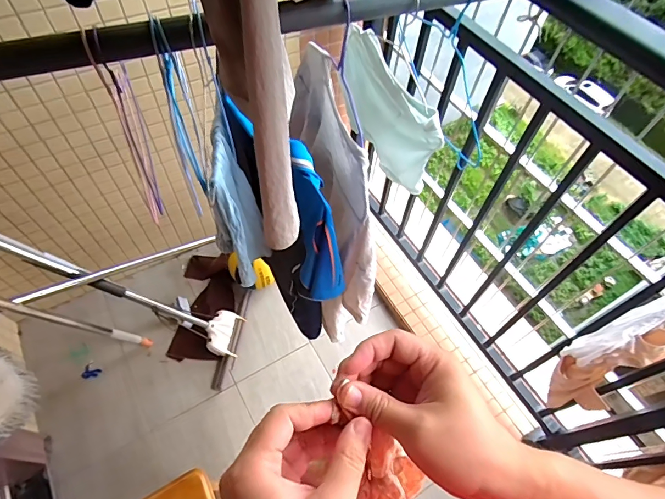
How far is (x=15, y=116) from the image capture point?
20.99 inches

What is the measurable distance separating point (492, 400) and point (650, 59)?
3.854 ft

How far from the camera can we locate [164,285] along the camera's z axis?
1666mm

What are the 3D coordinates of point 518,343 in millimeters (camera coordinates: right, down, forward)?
(754, 380, 1637)

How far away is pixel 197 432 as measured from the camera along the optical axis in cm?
136.7

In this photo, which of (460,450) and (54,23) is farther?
(54,23)

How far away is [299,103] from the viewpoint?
87.7cm

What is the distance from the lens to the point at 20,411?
1066mm

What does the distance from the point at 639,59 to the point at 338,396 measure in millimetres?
689

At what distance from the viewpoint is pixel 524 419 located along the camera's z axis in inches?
55.58

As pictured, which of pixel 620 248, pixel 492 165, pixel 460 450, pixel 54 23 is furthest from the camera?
pixel 492 165

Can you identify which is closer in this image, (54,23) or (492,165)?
(54,23)

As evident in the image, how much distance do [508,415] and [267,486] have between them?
56.30 inches

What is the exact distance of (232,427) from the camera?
139.1cm

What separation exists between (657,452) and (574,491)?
1.031 metres

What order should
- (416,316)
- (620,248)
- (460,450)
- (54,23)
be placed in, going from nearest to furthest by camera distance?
1. (460,450)
2. (54,23)
3. (620,248)
4. (416,316)

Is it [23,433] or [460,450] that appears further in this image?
[23,433]

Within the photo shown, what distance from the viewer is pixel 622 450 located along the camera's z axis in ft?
4.076

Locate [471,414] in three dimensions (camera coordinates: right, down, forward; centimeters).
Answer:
(9.1, 10.8, 26.4)

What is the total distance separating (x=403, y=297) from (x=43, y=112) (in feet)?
4.351

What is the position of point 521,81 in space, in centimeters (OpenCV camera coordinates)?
(38.5, -34.1, 81.8)

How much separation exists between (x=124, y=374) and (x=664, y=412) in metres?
1.616

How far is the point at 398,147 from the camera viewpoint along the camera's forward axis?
2.439ft
